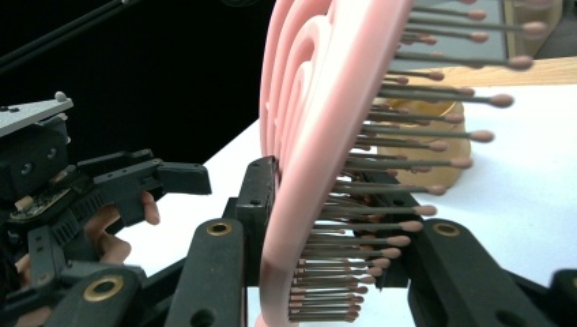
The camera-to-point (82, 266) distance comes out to 146mm.
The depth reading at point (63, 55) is 938mm.
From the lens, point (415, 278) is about 73mm away.
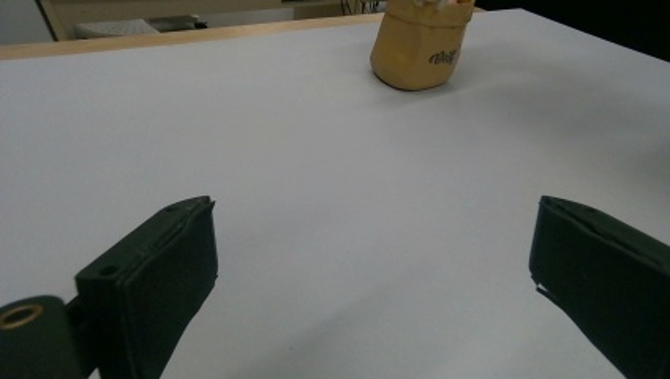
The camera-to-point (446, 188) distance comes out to 223mm.
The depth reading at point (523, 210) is 215mm.
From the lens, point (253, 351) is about 135mm away.
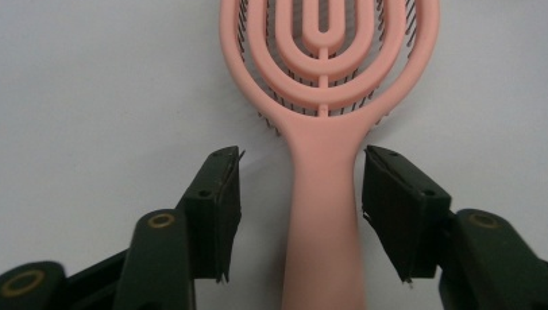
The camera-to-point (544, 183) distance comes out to 120mm.
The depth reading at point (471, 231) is 60mm.
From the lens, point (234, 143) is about 123mm away.
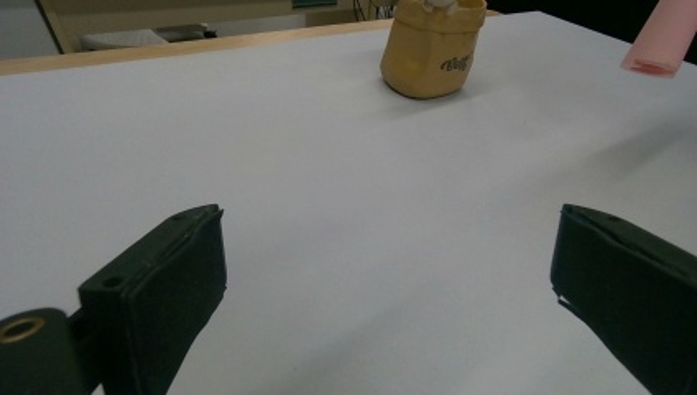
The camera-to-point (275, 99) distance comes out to 304mm.
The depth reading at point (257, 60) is 364mm.
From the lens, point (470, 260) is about 188mm away.
